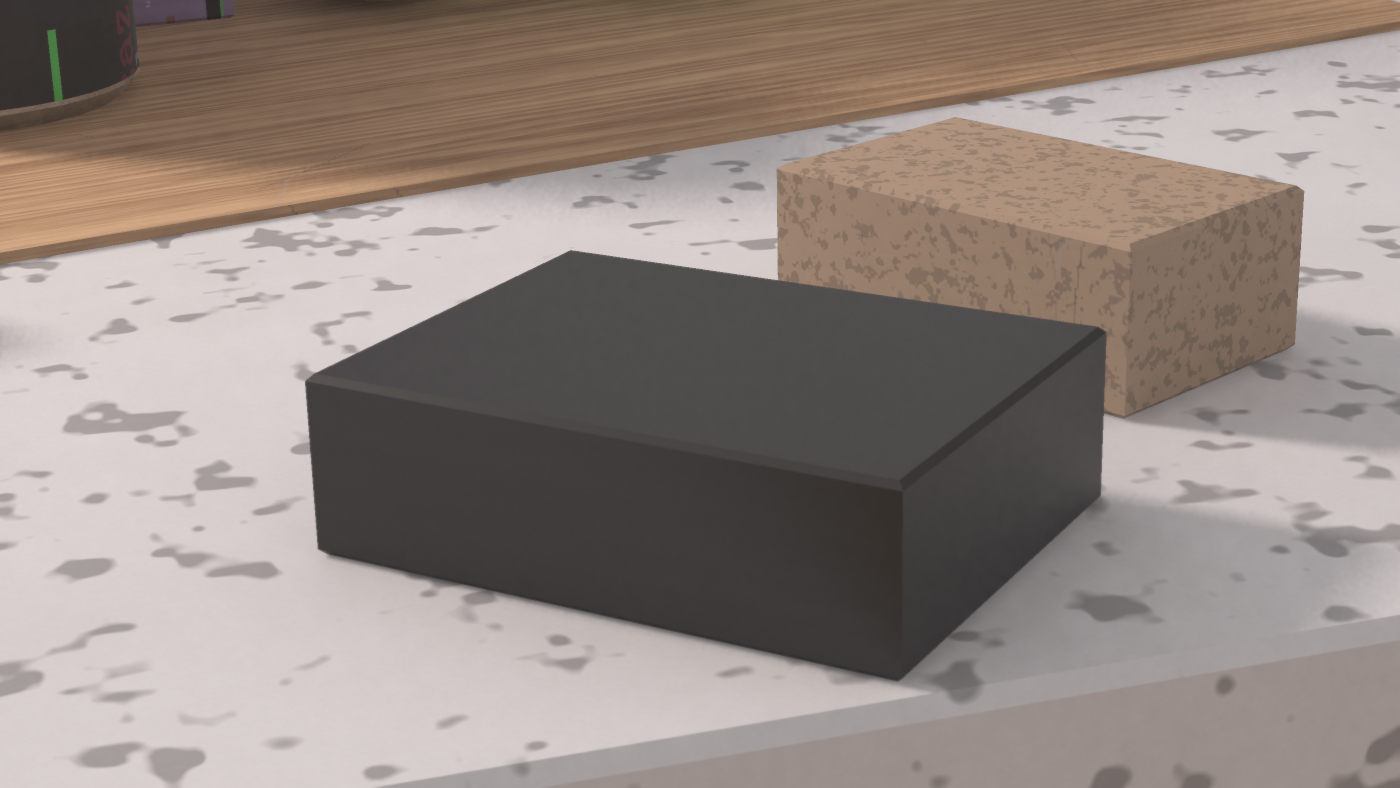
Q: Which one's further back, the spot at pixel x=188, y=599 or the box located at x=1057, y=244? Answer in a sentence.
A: The box located at x=1057, y=244 is the more distant one.
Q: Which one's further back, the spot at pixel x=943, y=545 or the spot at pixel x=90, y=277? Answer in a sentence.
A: The spot at pixel x=90, y=277 is the more distant one.
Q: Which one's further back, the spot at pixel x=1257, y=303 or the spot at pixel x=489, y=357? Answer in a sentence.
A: The spot at pixel x=1257, y=303 is the more distant one.
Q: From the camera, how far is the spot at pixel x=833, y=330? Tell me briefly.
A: Looks like 30.3 cm.
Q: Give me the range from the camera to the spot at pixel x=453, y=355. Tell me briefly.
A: Approximately 29.7 cm.
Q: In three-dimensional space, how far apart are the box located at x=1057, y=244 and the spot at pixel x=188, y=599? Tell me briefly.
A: roughly 12.3 cm
